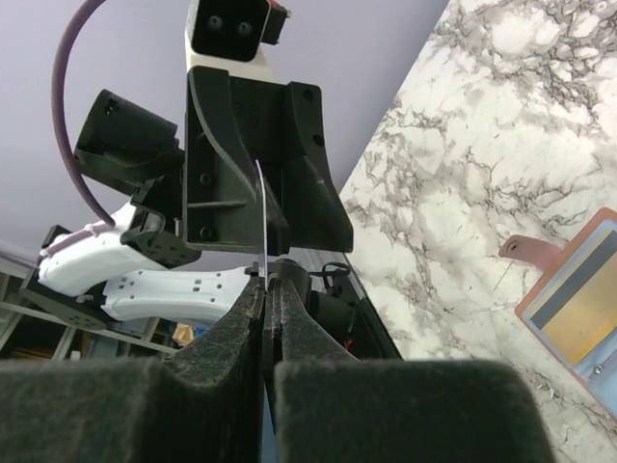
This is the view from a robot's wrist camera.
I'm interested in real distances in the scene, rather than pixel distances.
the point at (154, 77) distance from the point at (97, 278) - 340 millimetres
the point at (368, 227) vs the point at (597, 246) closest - the point at (597, 246)
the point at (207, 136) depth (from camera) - 212 millimetres
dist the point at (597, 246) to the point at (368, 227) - 334 millimetres
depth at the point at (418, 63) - 653 millimetres
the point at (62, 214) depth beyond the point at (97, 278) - 232 millimetres
